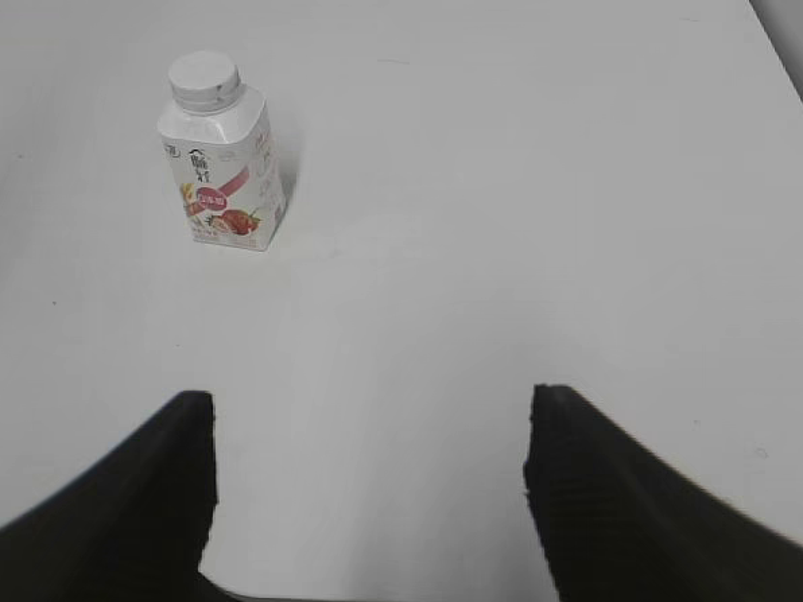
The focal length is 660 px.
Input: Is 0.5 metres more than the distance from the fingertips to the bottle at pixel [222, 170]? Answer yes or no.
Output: yes
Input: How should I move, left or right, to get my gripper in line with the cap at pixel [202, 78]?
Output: For the cap at pixel [202, 78], it's left.
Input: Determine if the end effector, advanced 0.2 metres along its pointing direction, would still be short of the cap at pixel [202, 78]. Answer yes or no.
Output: yes
